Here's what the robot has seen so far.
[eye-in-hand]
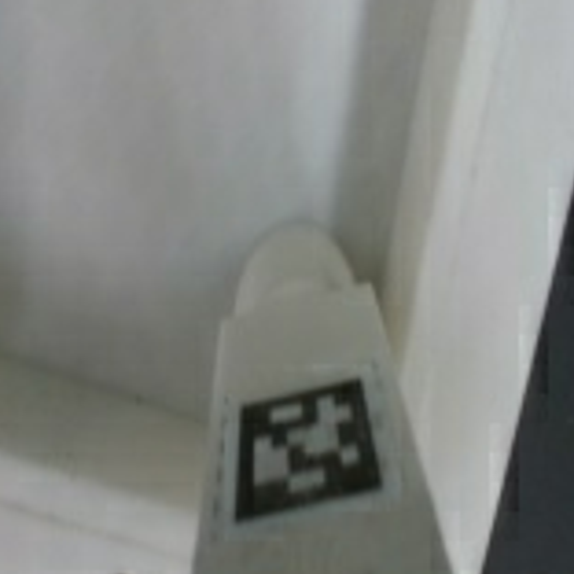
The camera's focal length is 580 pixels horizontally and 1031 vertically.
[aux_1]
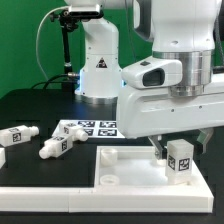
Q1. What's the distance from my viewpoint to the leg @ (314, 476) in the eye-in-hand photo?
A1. I'd say 82 millimeters.

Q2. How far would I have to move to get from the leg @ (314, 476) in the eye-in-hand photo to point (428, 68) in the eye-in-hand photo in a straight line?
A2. Estimated: 73 millimeters.

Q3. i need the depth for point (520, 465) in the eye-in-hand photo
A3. About 162 millimeters.

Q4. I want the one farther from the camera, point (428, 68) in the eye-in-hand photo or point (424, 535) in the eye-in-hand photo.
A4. Point (428, 68) in the eye-in-hand photo is the farther one.

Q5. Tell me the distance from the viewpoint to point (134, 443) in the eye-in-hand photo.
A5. Estimated at 141 millimeters.

